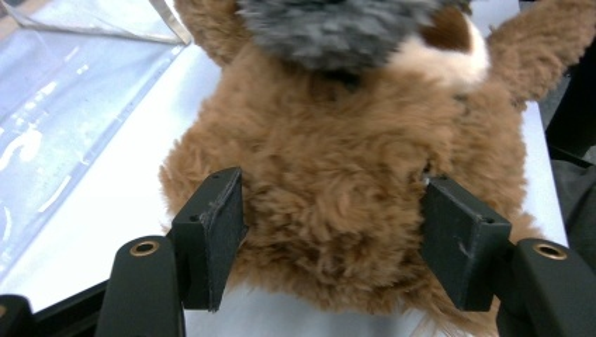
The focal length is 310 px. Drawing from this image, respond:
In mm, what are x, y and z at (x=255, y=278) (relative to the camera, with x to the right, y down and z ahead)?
(-13, 34, 94)

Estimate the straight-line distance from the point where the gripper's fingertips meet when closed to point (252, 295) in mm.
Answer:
84

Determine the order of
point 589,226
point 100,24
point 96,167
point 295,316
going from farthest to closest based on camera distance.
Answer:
point 100,24
point 589,226
point 96,167
point 295,316

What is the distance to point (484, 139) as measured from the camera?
0.294 ft

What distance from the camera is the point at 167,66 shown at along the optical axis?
0.885ft

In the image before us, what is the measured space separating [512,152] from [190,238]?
3.70 inches

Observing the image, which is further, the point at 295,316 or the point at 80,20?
the point at 80,20

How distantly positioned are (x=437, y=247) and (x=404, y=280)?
1.8 centimetres

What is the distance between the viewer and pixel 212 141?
3.71 inches

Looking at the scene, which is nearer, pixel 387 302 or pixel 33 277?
pixel 387 302

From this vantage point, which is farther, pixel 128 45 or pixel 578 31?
pixel 128 45

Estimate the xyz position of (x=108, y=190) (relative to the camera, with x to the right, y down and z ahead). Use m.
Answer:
(-0.126, 0.015, 0.203)

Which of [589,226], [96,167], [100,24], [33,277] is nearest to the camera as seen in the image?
[33,277]

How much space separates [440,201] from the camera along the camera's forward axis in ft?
0.253

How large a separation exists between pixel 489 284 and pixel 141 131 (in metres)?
0.235

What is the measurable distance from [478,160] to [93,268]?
0.200 meters

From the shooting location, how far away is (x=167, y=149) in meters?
0.218

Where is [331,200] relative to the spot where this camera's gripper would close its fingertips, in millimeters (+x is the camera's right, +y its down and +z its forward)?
(-1, 2, -30)

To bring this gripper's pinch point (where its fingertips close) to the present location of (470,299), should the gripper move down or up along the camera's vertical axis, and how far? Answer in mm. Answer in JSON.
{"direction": "down", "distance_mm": 24}

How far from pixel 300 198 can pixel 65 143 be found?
0.754ft

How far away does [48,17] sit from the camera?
33.1 cm

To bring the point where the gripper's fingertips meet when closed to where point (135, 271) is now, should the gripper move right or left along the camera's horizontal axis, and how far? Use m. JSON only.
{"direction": "left", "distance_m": 0.039}

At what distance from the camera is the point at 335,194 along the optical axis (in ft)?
0.271

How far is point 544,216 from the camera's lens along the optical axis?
0.561ft

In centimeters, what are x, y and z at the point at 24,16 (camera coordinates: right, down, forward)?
(-29.5, -16.5, 32.9)

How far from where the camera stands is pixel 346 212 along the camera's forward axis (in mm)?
81

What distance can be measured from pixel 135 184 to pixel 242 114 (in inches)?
5.78
